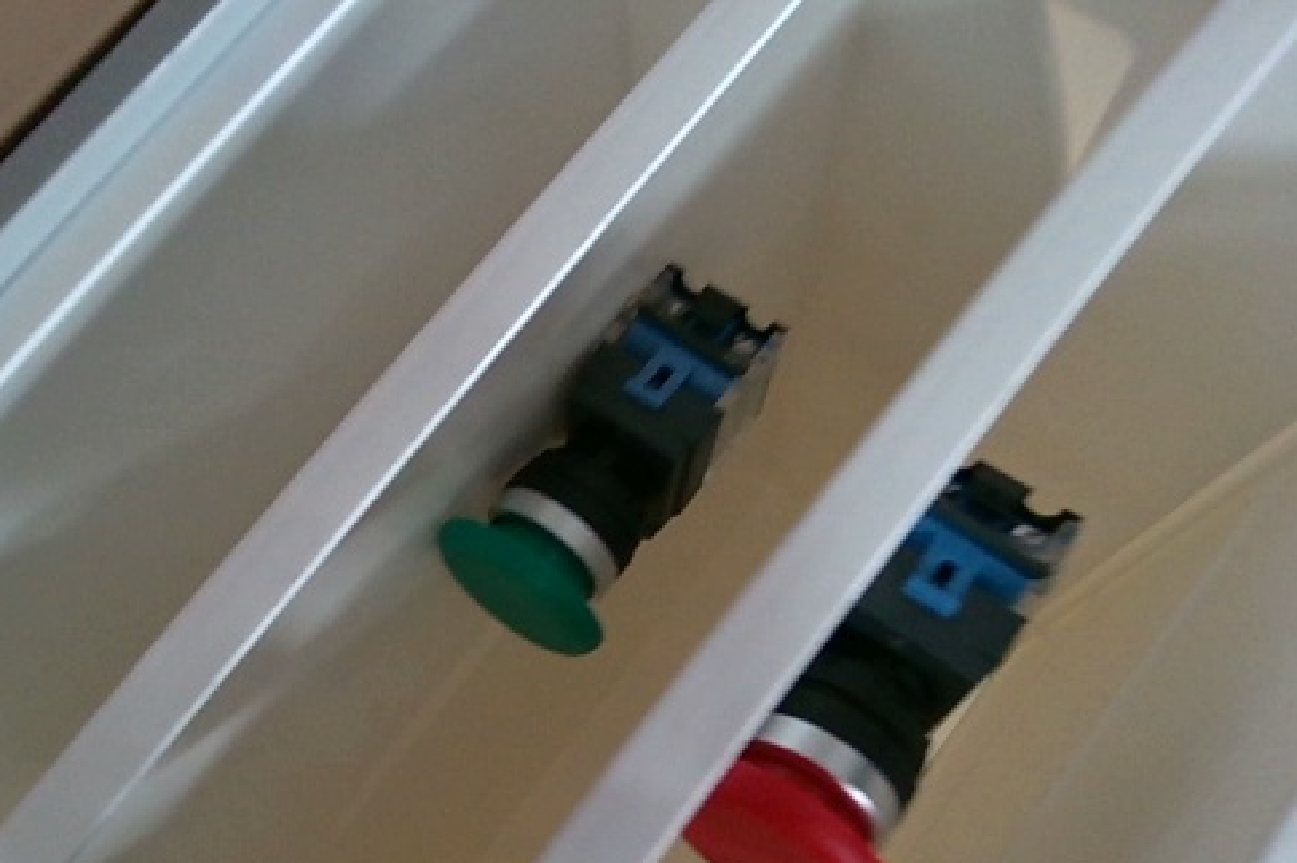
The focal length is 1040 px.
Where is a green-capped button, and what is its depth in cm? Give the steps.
Position in the image: (523, 582)
Endpoints: (463, 517), (594, 648)
Apparent size = √((594 - 463)² + (648 - 517)²) = 185 px
Actual size ≈ 3.6 cm
Depth = focal length × actual size / apparent size = 1040 × 3.6 / 185 = 20.2 cm
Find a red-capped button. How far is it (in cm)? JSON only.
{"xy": [791, 837], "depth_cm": 16.4}
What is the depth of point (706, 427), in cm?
19.9
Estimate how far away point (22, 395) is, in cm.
18.1
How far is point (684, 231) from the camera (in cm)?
20.2
